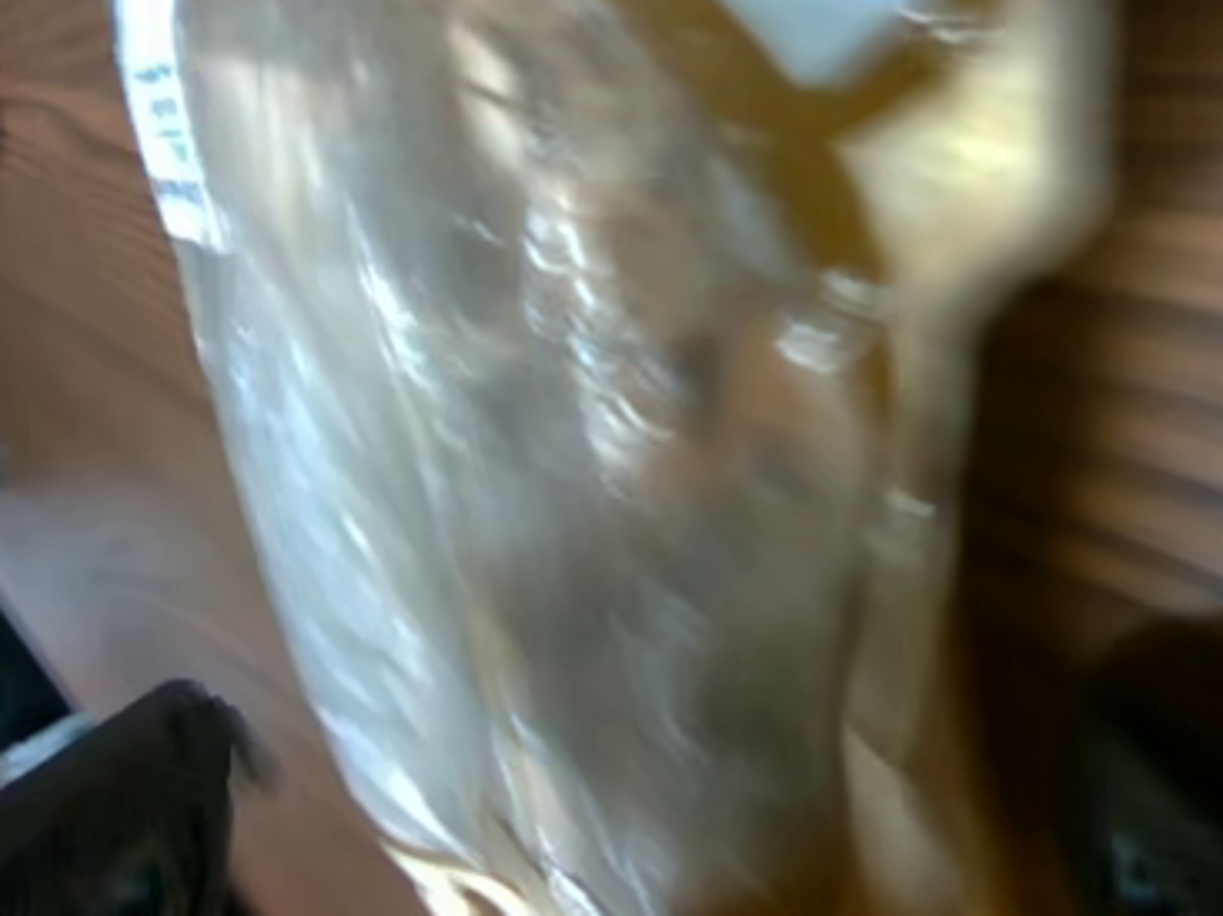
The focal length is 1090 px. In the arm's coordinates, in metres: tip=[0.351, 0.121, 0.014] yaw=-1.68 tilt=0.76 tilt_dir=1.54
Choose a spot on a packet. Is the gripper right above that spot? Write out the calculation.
Packet: at (613, 85)
Where the gripper would land: (673, 744)
Error right in the picture ≈ 0.000 m
Error up in the picture ≈ 0.058 m
Picture right, in the arm's axes = (cos(yaw), sin(yaw)) = (cos(-1.68), sin(-1.68)) = (-0.109, -0.994)
Picture up, in the arm's axes = (-sin(yaw), cos(yaw)) = (0.994, -0.109)
Move = error right × picture right + error up × picture up = 0.000 × (-0.109, -0.994) + 0.058 × (0.994, -0.109) = (0.058, -0.006) m
New position = tip + move = (0.351, 0.121) + (0.058, -0.006) = (0.409, 0.115) m
Length of the move = √(0.058² + (-0.006)²) = 0.058 m
Lined up (within 0.02 m)? 0.058 ≥ 0.02, so no
